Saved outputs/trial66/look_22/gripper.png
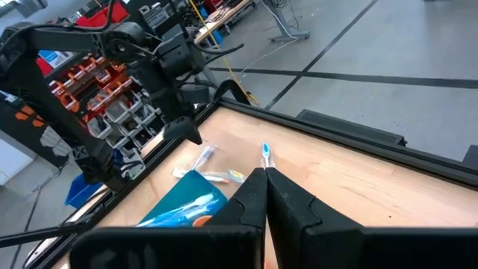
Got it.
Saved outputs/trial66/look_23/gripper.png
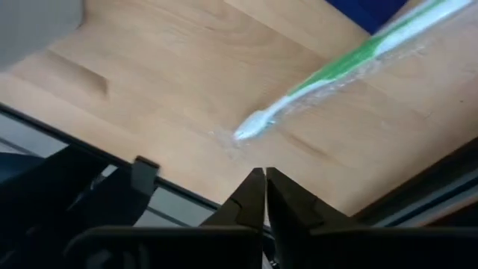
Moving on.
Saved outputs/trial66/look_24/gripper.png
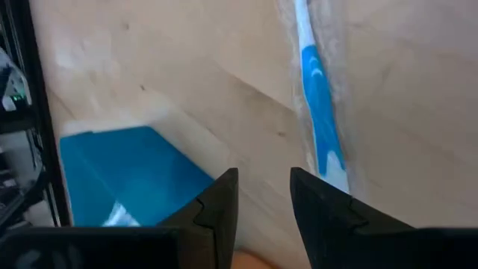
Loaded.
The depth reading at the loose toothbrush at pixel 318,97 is 0.11 m.
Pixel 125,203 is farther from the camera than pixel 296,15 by 0.04 m.
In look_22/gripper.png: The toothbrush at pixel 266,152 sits 0.47 m from the camera.
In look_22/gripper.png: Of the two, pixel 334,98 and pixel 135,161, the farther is pixel 334,98.
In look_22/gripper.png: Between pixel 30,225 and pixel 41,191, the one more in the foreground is pixel 30,225.
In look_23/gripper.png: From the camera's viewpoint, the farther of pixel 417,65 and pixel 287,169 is pixel 287,169.
